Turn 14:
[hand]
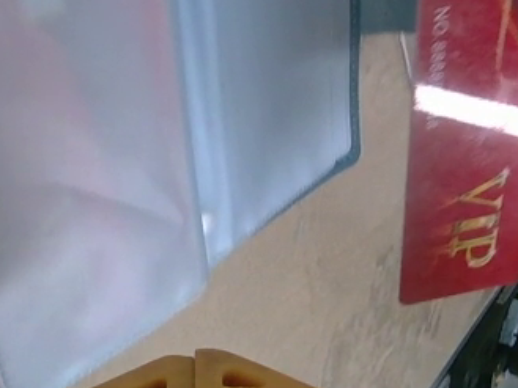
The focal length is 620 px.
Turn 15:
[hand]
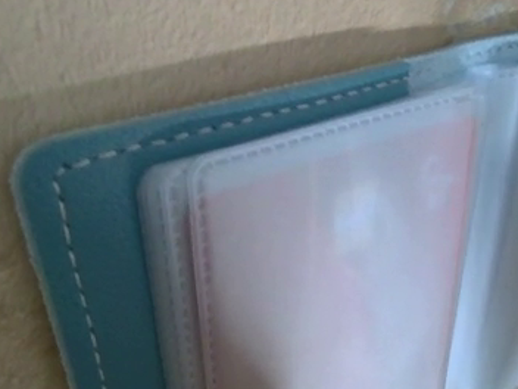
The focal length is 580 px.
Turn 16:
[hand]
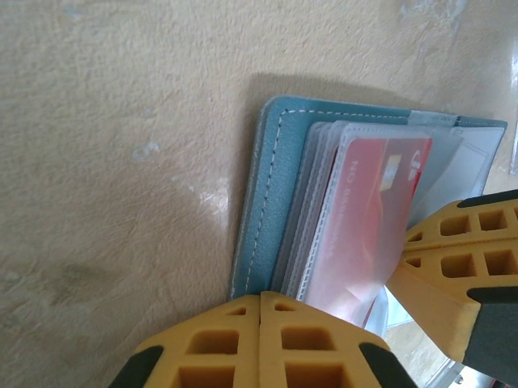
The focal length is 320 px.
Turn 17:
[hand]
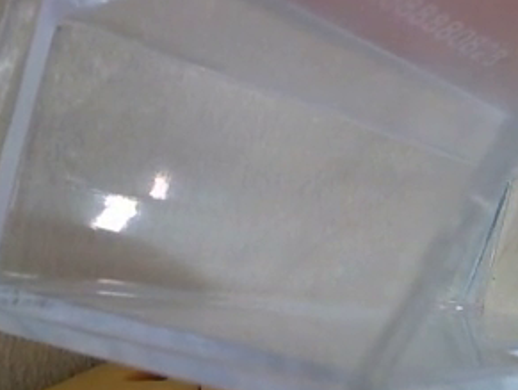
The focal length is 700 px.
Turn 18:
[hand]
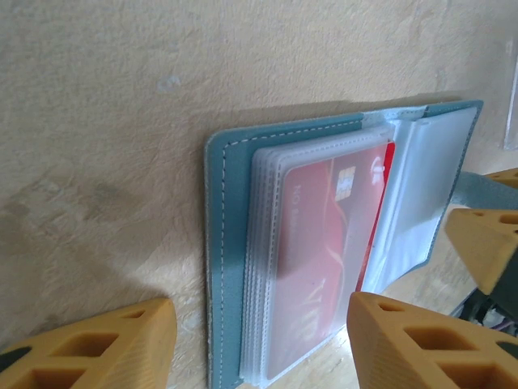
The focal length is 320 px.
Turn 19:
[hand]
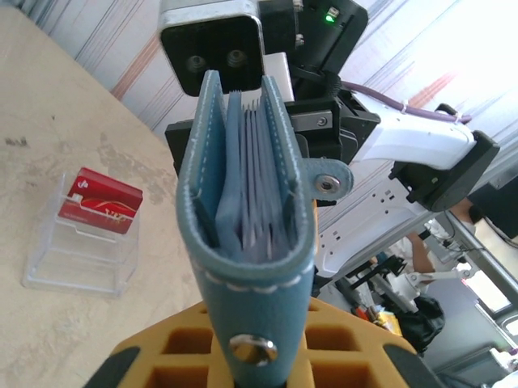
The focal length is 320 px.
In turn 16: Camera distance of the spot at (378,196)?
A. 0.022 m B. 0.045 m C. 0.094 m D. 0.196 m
C.

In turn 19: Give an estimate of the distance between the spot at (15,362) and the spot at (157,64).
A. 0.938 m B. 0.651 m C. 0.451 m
B.

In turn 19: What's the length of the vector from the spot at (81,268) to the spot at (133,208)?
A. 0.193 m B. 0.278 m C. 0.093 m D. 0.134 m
C.

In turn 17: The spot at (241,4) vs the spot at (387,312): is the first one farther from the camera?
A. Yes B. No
B.

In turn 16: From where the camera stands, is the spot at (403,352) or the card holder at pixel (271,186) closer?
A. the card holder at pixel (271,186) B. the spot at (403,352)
A.

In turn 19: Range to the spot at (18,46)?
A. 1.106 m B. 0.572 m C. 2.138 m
B.

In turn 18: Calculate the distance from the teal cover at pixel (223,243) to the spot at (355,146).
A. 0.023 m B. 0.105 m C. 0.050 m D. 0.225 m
C.

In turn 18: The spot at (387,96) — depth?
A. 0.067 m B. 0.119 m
B.

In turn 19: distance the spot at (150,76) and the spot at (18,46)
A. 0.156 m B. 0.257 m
B.

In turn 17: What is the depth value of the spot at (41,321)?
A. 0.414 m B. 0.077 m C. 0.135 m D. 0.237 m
B.

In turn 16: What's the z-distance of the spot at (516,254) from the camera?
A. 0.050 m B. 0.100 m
B.

